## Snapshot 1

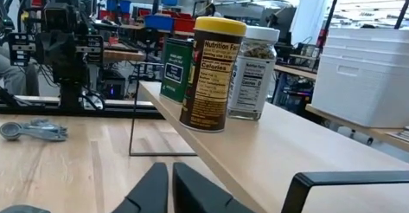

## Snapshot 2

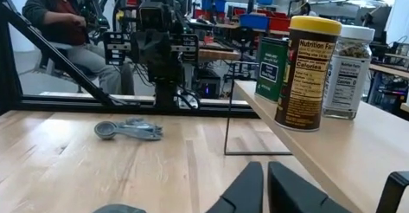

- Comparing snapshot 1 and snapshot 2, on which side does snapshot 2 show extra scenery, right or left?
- Left
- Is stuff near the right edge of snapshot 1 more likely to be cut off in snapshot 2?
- Yes
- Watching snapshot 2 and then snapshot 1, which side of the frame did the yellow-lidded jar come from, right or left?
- Right
